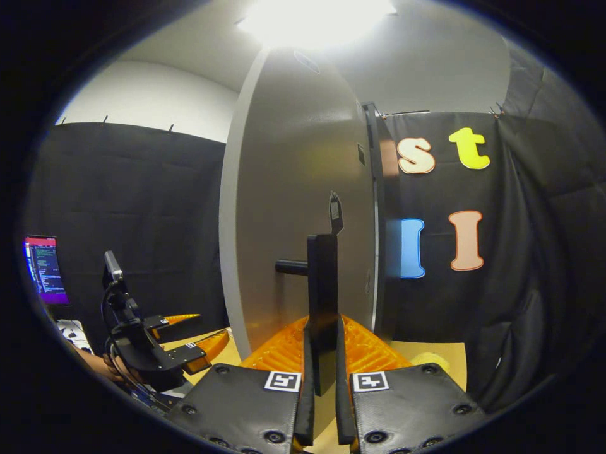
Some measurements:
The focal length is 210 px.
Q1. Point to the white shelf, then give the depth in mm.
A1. There isn't a white shelf in this view.

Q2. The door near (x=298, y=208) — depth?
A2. 161 mm.

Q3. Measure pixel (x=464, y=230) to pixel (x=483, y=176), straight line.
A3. 326 mm.

